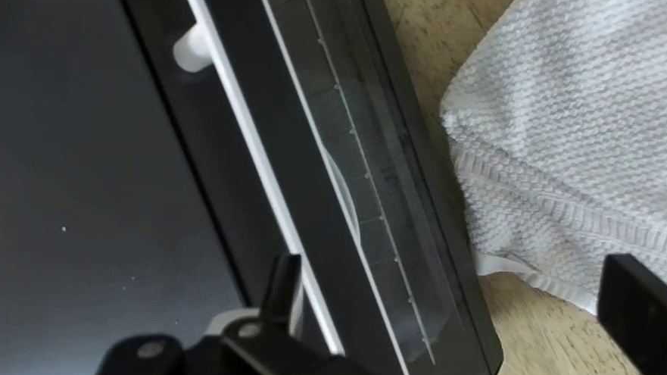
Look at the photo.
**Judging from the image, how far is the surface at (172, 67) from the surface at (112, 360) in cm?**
9.7cm

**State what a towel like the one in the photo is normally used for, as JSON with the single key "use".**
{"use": "drying or wiping things"}

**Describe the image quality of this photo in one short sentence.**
The photo is somewhat soft, with the dark gripper parts at the bottom edge looking blurry.

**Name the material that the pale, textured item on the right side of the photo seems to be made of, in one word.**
Fabric

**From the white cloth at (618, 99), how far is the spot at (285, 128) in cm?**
20.9cm

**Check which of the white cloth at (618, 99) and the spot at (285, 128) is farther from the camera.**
the white cloth

